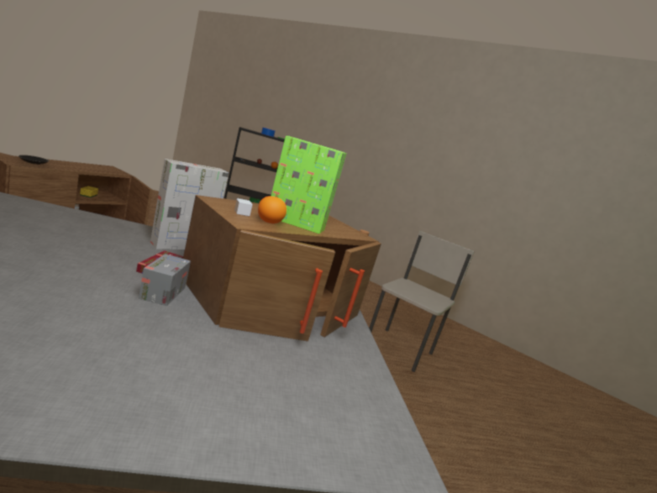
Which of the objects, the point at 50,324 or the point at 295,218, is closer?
the point at 50,324

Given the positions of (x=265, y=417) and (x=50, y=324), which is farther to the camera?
(x=50, y=324)

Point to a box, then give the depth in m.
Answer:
[181,200], 1.206 m

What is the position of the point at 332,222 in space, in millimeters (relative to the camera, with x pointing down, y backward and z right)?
(-72, -1178, 11)

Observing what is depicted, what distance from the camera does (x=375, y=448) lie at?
65.6 cm

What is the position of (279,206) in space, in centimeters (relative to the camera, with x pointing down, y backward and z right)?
(-9.6, -92.4, -11.7)

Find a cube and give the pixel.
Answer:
(243, 207)

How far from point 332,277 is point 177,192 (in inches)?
21.44

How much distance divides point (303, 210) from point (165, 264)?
0.360 m

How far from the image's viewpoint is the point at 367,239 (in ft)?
3.578

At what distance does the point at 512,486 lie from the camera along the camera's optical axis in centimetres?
185.7

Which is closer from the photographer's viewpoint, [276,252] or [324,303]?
[276,252]

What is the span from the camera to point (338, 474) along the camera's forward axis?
581mm

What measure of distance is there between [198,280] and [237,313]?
6.62 inches

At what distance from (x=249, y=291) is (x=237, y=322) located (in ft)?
0.273

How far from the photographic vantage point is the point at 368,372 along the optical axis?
2.875 ft

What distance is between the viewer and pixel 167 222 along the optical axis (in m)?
1.202

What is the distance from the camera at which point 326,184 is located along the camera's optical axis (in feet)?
3.161

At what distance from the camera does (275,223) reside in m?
0.964
